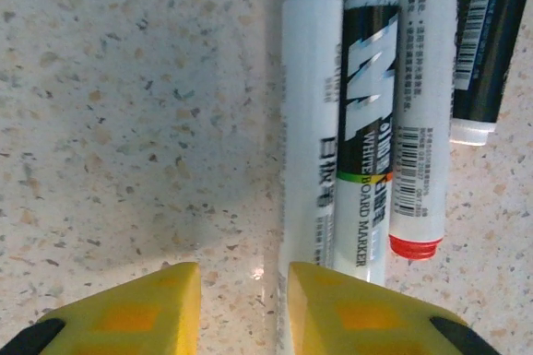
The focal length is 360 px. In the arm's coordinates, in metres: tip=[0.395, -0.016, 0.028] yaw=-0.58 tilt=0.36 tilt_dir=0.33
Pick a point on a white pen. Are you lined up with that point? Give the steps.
White pen: pixel (313, 8)
Spot straight below the gripper: (233, 254)
Gap right in the image ≈ 0.018 m
Gap up in the image ≈ 0.067 m
Image right, in the arm's axes = (cos(yaw), sin(yaw)) = (cos(-0.58), sin(-0.58)) = (0.836, -0.548)
Image up, in the arm's axes = (-sin(yaw), cos(yaw)) = (0.548, 0.836)
Move = gap right × image right + gap up × image up = 0.018 × (0.836, -0.548) + 0.067 × (0.548, 0.836) = (0.052, 0.046) m
Target = tip + move = (0.395, -0.016) + (0.052, 0.046) = (0.447, 0.030) m
Length of the move = √(0.052² + 0.046²) = 0.069 m
Lined up (within 0.02 m)? 0.069 ≥ 0.02, so no
